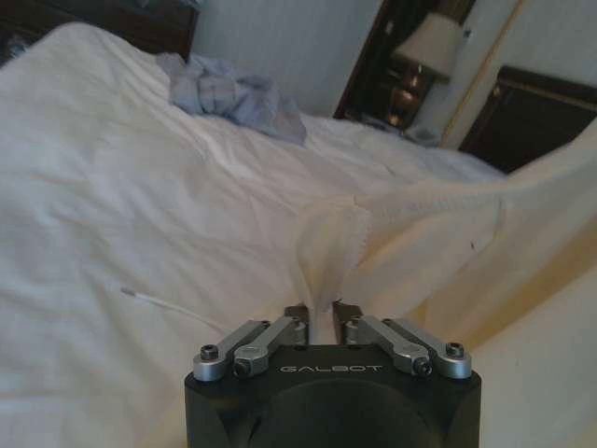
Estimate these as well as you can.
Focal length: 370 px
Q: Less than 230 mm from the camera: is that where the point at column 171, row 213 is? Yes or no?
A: No
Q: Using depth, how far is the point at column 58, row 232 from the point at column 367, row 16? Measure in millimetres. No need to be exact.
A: 3681 mm
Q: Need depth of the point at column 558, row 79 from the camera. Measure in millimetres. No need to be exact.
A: 1808 mm
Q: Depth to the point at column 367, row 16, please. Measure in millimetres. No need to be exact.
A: 3360 mm
